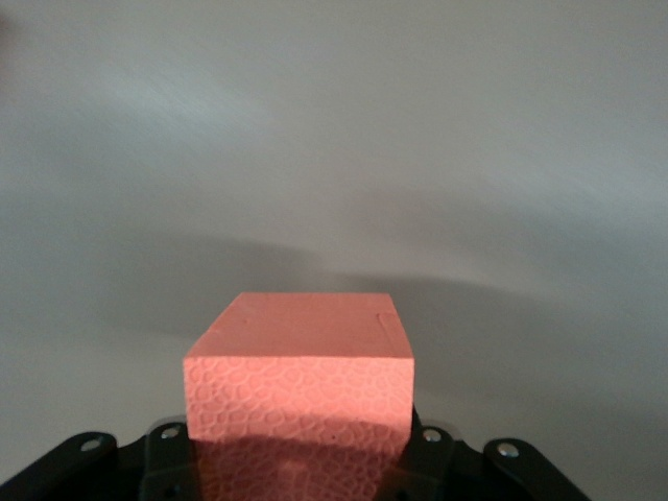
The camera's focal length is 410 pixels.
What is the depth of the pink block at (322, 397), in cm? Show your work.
Physical span ≈ 5.9 cm
Edges: (186, 397), (411, 397)
Span in the image = 411 - 186 = 225 px
Distance from the camera = focal length * physical span / span in the image = 410 * 5.9 / 225 = 10.8 cm
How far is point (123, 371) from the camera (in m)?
0.261
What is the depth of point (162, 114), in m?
0.226
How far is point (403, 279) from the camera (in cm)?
23.4
